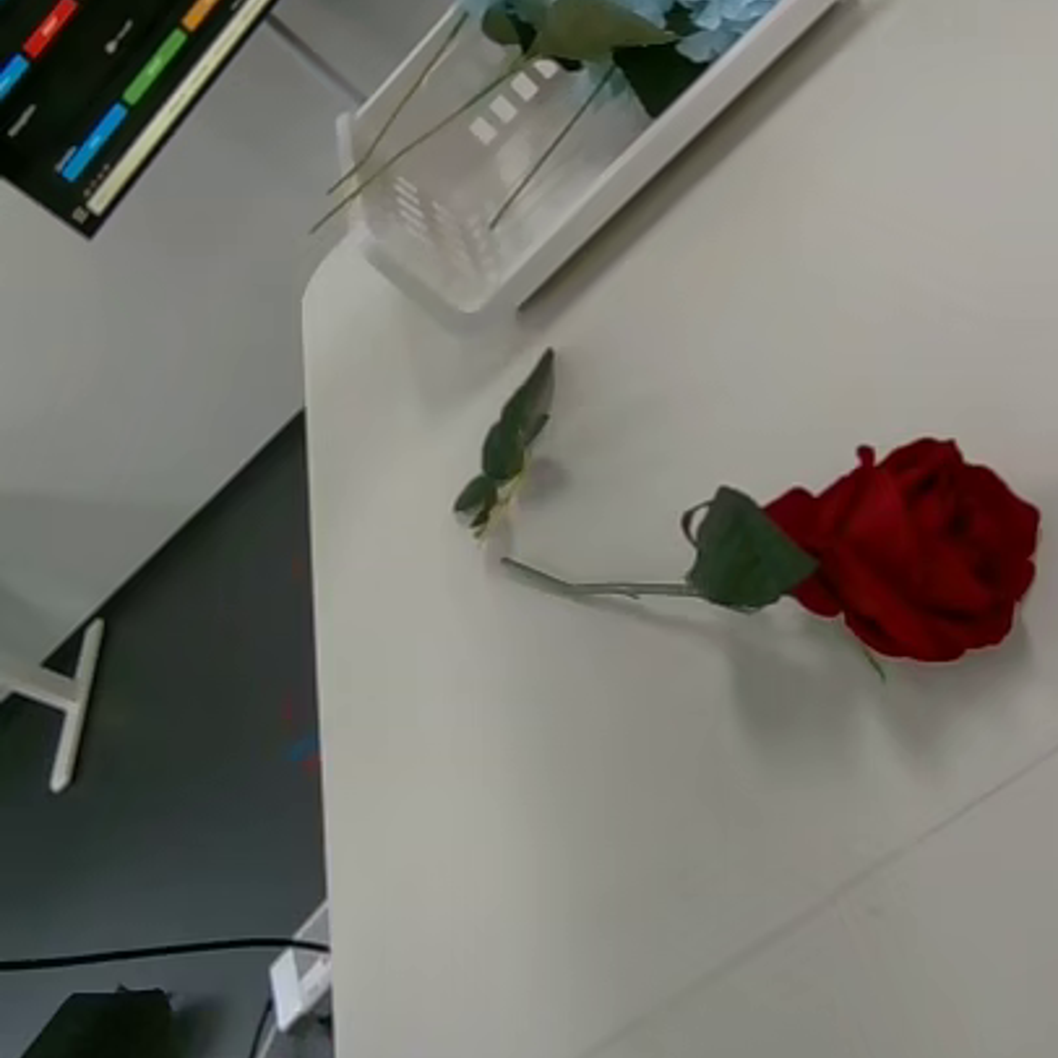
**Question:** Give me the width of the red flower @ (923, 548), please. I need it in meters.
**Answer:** 0.088 m

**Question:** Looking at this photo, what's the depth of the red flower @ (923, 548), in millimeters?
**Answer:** 334 mm

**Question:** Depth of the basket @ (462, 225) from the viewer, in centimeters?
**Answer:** 83.0 cm

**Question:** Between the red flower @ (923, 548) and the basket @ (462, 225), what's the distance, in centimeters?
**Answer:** 59.6 cm

